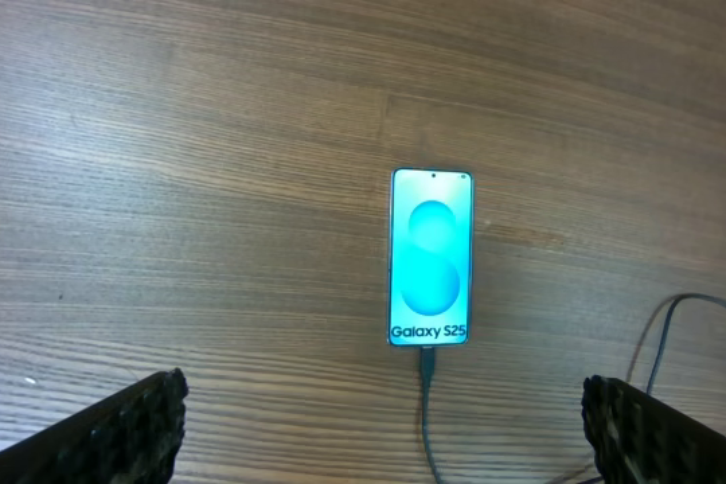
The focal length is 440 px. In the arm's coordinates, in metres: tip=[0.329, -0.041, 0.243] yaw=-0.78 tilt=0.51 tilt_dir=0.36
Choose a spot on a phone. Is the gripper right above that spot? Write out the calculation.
Phone: at (432, 192)
Where the gripper would land: (318, 285)
Offset right in the picture: about 0.091 m
Offset up in the picture: about 0.074 m
Picture right, in the arm's axes = (cos(yaw), sin(yaw)) = (cos(-0.78), sin(-0.78)) = (0.711, -0.703)
Picture up, in the arm's axes = (-sin(yaw), cos(yaw)) = (0.703, 0.711)
Move = offset right * picture right + offset up * picture up = 0.091 * (0.711, -0.703) + 0.074 * (0.703, 0.711) = (0.117, -0.011) m
New position = tip + move = (0.329, -0.041) + (0.117, -0.011) = (0.446, -0.052) m
Distance to move = sqrt(0.117^2 + (-0.011)^2) = 0.118 m
Lined up (within 0.02 m)? 0.118 >= 0.02, so no
